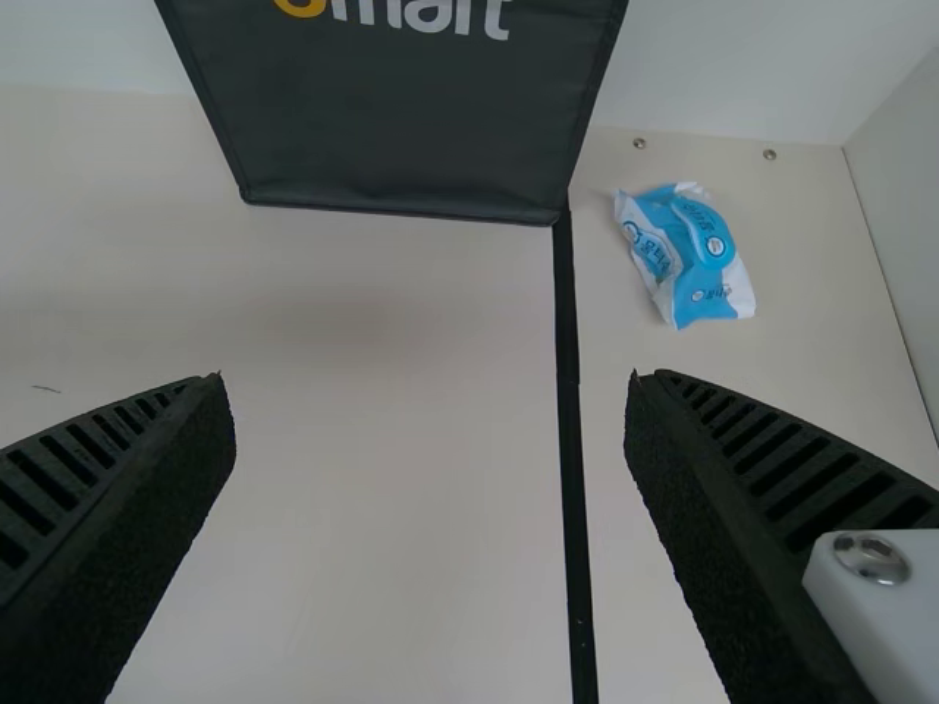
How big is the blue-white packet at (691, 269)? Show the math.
Real size ≈ 12.7 cm
Endpoints: (657, 188), (713, 318)
Size in pixels = √((713 - 657)² + (318 - 188)²) = 142 px
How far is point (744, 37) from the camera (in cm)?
50.5
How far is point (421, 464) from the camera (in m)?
0.433
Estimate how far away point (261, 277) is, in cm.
49.0
